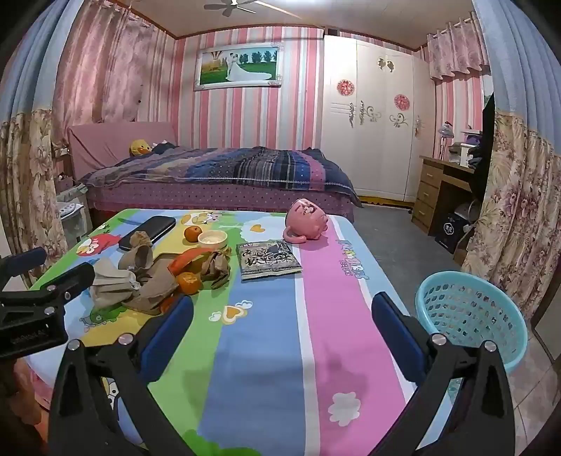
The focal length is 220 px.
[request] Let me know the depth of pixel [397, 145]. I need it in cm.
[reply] roughly 227 centimetres
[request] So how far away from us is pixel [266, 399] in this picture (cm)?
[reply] roughly 16 centimetres
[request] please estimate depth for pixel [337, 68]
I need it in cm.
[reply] roughly 197 centimetres
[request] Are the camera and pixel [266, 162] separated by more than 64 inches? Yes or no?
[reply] no
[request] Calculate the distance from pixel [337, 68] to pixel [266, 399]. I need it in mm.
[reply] roughly 2832 millimetres
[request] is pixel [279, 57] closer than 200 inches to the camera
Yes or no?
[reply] yes
